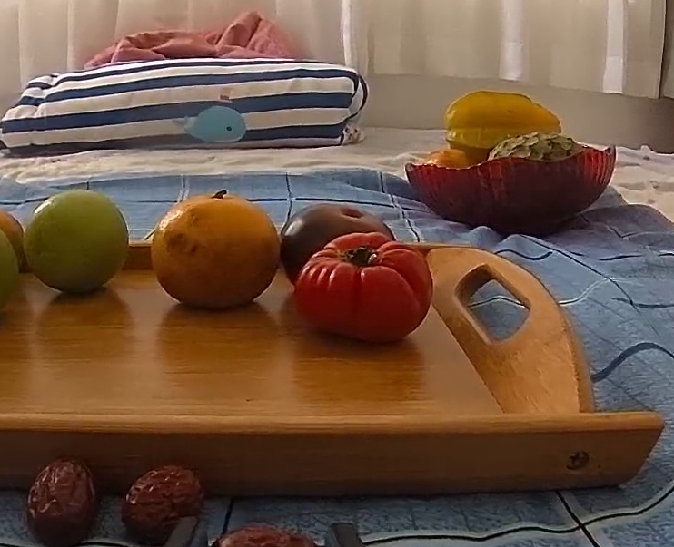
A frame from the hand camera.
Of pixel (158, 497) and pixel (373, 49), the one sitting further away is pixel (373, 49).
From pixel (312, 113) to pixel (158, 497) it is 1.10 m.
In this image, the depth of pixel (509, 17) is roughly 1.69 m.
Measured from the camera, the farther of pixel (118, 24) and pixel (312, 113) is pixel (118, 24).
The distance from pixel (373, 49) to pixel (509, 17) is 0.38 m.
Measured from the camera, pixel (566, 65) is 1.73 m away.
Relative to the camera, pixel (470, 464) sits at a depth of 0.20 m.
